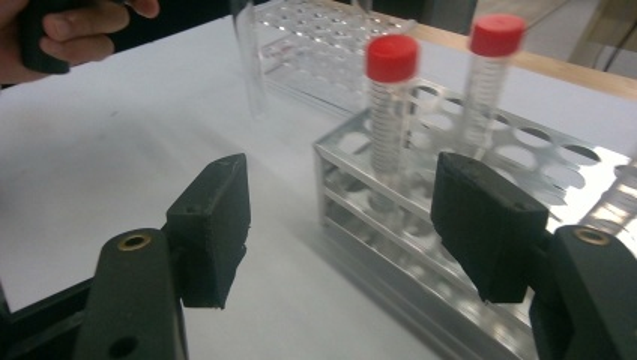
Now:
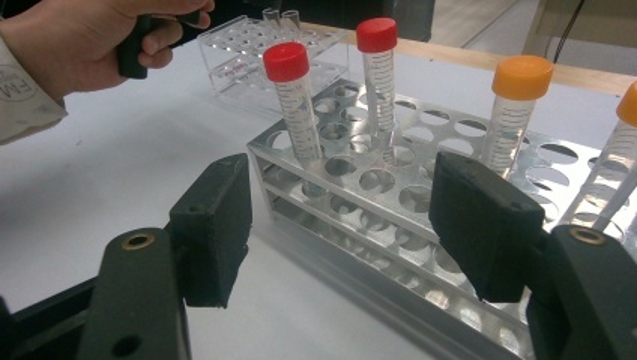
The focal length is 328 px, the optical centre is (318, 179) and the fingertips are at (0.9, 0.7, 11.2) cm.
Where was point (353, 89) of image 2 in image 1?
[431, 90]
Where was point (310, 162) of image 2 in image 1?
[389, 175]
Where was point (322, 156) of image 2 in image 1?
[403, 170]
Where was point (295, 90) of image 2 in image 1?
[395, 93]
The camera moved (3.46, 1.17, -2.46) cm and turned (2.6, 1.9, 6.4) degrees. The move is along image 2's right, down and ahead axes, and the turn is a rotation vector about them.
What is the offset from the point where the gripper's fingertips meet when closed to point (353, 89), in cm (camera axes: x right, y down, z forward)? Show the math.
In image 1: (431, 90)
Lens distortion: small
Without the rotation = (431, 90) rotated by (-2.6, -1.9, -6.4) degrees = (408, 95)
Parallax in x = 408 - 353 = 55 px
Pixels from centre = 408 - 318 = 90 px
Depth = (focal length * move right - pixels from centre * move ahead) / parallax = (328 * 3.46 - 90 * (-2.46)) / 55 = (1134.88 - (-221.4)) / 55 = 1356.28 / 55 = 24.7 cm
Right of the camera = (x - centre x) * depth / focal length = (353 - 318) * 24.7 / 328 = 2.6 cm
Down from the camera = (y - centre y) * depth / focal length = (89 - 179) * 24.7 / 328 = -6.8 cm
From the fingertips = (right, down, depth) - fingertips = (2.6, -6.8, 24.7) - (0.9, 0.7, 11.2) = (1.7, -7.5, 13.5) cm
Would closing now pinch that exact spot? no
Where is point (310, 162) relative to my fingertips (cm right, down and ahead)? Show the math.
In image 1: (389, 175)
Lens distortion: small
Without the rotation = (389, 175) rotated by (-2.6, -1.9, -6.4) degrees = (378, 183)
Parallax in x = 378 - 310 = 68 px
Pixels from centre = 378 - 318 = 60 px
Depth = (focal length * move right - pixels from centre * move ahead) / parallax = (328 * 3.46 - 60 * (-2.46)) / 68 = (1134.88 - (-147.6)) / 68 = 1282.48 / 68 = 18.9 cm
Right of the camera = (x - centre x) * depth / focal length = (310 - 318) * 18.9 / 328 = -0.5 cm
Down from the camera = (y - centre y) * depth / focal length = (162 - 179) * 18.9 / 328 = -1.0 cm
From the fingertips = (right, down, depth) - fingertips = (-0.5, -1.0, 18.9) - (0.9, 0.7, 11.2) = (-1.4, -1.7, 7.7) cm
Would closing now pinch that exact spot? no
